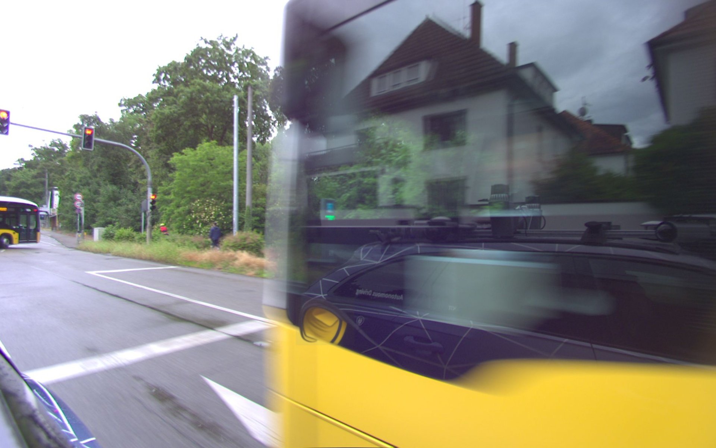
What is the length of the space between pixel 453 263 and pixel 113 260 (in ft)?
54.3

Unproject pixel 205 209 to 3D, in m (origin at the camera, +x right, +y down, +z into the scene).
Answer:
(-10.67, -0.94, 26.98)

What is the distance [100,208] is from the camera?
40.7 m

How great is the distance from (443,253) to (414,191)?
2640 millimetres

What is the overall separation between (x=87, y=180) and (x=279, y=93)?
61.8 m

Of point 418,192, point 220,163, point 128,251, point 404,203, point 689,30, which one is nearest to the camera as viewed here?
point 689,30

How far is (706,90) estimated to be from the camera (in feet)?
3.43

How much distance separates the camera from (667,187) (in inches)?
39.5

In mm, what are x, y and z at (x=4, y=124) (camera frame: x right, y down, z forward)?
(-13937, -3830, 14894)

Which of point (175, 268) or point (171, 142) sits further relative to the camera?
point (171, 142)

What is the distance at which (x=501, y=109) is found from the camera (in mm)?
1268

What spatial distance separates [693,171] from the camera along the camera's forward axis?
42.6 inches

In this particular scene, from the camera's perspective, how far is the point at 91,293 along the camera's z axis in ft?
27.2

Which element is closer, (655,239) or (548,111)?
(548,111)

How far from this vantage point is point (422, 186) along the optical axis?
595 inches

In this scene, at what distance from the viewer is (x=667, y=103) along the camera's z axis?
3.45 feet

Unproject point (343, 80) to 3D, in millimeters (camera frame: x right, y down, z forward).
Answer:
(-33, -492, 1326)

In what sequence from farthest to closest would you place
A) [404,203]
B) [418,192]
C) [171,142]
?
[171,142], [404,203], [418,192]

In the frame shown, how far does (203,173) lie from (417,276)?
24.5 m

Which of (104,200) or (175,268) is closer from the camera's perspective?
(175,268)

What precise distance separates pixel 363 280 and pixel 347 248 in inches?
317

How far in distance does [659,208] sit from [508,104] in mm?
518

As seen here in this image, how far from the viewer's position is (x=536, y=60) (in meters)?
1.10
